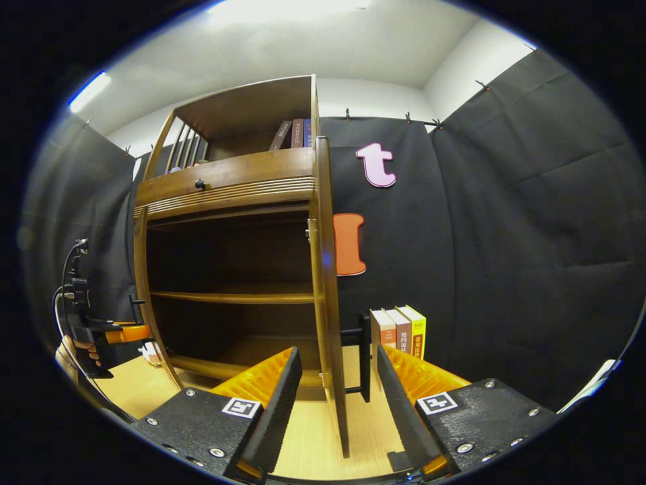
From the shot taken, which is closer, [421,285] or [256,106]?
[256,106]

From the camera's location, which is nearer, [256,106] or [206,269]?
[256,106]

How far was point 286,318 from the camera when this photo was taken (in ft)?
2.865

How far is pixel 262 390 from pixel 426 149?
137.1 centimetres

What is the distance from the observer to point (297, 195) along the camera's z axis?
466 millimetres

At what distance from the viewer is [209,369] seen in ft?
1.589

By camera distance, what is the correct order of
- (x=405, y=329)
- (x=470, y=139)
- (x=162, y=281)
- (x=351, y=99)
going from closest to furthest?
(x=405, y=329) < (x=162, y=281) < (x=470, y=139) < (x=351, y=99)

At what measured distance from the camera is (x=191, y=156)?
2.745 ft

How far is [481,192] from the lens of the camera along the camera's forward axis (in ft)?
2.672

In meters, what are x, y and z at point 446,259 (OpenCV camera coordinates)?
(0.636, 0.098, 0.978)

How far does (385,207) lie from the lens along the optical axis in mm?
1030

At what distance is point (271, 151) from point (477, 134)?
1034 mm

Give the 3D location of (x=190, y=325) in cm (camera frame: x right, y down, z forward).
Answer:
(-58.4, 40.3, 74.5)

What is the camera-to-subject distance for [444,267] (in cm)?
97.5

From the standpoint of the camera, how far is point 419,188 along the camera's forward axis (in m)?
1.032

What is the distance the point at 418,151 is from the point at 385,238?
2.070 ft

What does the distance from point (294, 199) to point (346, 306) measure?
28.37 inches

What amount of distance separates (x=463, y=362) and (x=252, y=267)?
1.230m

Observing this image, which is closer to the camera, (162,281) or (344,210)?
(162,281)

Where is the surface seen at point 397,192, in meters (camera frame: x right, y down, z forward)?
(0.380, -0.296, 1.036)

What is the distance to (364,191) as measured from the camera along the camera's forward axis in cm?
103.9

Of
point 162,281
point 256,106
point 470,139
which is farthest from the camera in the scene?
point 470,139

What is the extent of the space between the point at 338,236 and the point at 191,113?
3.199 ft
